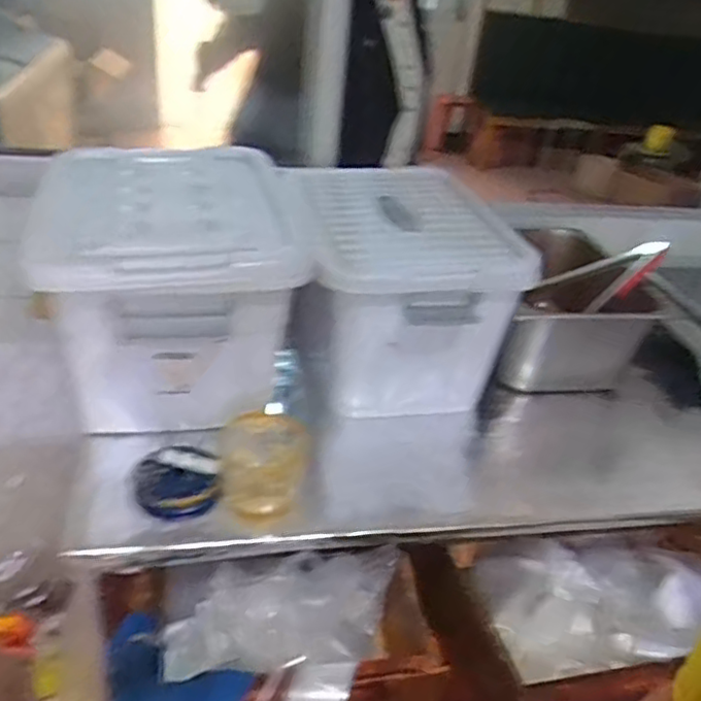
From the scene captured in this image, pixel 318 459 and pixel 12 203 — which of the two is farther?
pixel 12 203

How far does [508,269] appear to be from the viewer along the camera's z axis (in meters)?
0.876

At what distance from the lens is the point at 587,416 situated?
108.3 centimetres

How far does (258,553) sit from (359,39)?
127.4 cm

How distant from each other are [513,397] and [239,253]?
0.500 meters

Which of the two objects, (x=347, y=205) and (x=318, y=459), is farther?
(x=347, y=205)

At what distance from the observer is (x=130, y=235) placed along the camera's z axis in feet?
2.527

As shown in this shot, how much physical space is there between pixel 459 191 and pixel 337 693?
2.460 feet

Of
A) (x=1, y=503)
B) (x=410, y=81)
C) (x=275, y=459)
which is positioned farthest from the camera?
(x=410, y=81)

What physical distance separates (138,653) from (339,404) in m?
0.397

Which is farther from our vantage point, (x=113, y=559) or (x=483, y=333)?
(x=483, y=333)

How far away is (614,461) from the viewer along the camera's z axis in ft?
3.511

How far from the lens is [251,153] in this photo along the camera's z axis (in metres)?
1.070

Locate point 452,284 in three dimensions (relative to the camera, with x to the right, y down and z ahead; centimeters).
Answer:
(12.6, -8.2, 83.8)

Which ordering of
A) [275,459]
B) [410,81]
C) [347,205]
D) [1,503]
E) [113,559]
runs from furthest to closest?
[410,81]
[1,503]
[347,205]
[275,459]
[113,559]

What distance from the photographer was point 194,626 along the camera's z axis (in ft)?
2.433

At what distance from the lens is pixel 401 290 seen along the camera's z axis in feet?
2.661

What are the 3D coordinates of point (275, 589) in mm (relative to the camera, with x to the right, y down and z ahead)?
(-83, 264, 749)

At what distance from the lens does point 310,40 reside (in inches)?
40.51

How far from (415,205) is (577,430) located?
436mm

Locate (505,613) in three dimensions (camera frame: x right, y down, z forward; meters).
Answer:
(0.191, 0.324, 0.832)

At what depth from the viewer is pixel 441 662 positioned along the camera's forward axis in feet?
2.239

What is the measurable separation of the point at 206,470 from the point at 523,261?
0.480 meters
